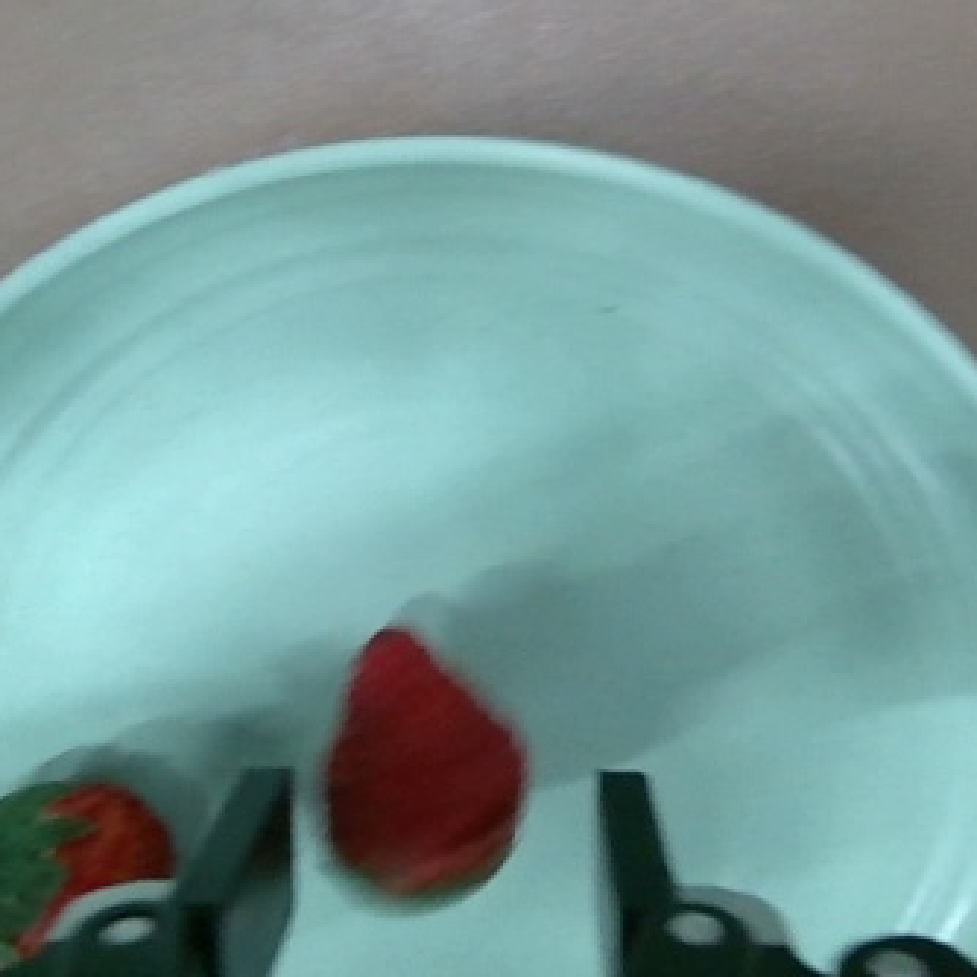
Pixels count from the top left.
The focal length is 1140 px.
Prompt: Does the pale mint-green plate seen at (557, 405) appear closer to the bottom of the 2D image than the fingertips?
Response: No.

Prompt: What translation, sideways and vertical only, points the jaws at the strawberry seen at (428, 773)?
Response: 1 mm to the left; 13 mm up.

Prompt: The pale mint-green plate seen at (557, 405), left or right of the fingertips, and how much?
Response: 17 mm to the right.

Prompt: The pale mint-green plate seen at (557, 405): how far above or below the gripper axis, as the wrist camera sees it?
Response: 61 mm up.

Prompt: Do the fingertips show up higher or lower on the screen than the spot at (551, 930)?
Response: Higher.

